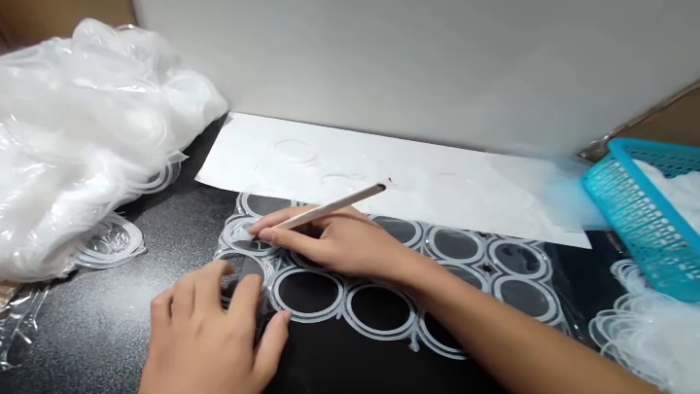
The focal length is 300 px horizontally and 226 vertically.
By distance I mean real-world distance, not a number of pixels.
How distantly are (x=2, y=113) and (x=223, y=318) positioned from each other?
281 mm

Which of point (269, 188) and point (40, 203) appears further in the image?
point (269, 188)

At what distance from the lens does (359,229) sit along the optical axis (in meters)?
0.262

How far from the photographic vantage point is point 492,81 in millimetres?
542

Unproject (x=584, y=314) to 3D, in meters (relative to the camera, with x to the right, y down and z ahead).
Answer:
(0.231, 0.165, 0.371)

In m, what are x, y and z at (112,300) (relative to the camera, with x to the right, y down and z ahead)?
(-0.201, 0.113, 0.201)

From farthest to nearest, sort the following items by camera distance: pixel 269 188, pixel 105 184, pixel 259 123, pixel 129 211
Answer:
pixel 259 123
pixel 269 188
pixel 129 211
pixel 105 184

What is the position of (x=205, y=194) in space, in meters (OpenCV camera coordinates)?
(-0.161, -0.009, 0.326)

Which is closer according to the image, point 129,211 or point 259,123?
point 129,211

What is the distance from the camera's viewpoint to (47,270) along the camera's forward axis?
18.6 centimetres

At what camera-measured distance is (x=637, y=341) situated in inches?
13.99

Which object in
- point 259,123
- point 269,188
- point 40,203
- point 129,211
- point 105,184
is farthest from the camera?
point 259,123

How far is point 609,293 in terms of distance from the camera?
0.408 metres

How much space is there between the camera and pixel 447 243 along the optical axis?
15.03 inches

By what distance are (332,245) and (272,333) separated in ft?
0.348

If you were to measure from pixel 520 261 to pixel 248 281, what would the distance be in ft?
1.050

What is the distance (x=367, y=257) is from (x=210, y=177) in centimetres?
21.7

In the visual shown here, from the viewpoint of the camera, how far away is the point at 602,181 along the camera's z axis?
514 millimetres

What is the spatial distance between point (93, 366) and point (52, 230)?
0.499 feet

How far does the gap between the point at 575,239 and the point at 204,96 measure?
1.660ft

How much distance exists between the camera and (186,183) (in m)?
0.329

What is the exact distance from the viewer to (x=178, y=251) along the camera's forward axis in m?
0.261
